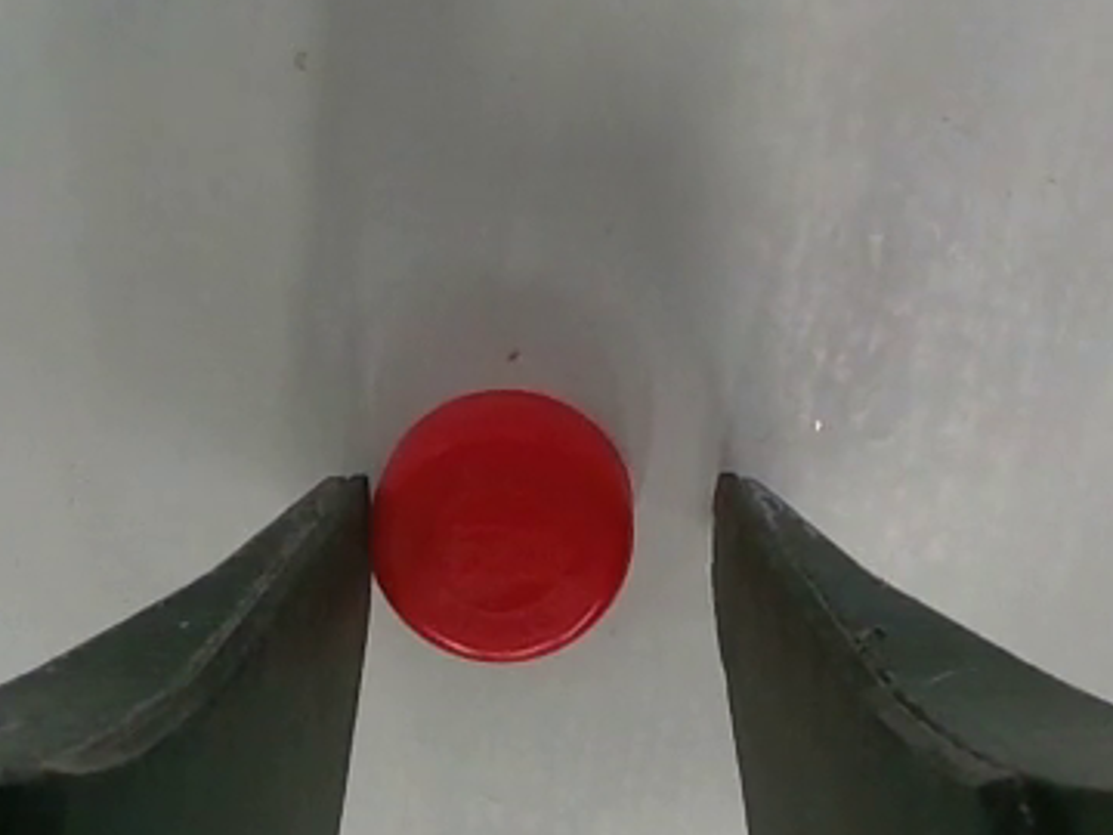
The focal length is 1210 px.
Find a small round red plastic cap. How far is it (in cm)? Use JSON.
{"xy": [505, 496], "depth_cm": 14.0}
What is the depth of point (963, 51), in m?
0.141
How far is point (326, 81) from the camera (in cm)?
14.4
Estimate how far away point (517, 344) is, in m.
0.151
